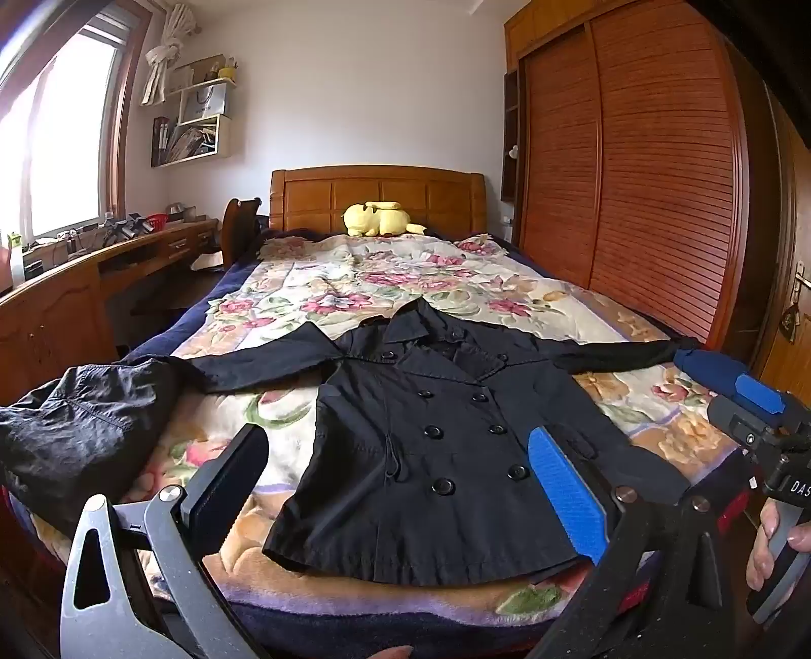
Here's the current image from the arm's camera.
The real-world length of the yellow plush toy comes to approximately 0.36 metres.
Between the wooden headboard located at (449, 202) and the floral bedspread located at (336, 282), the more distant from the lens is the wooden headboard.
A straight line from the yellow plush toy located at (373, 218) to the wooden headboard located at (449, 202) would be 0.57 metres long.
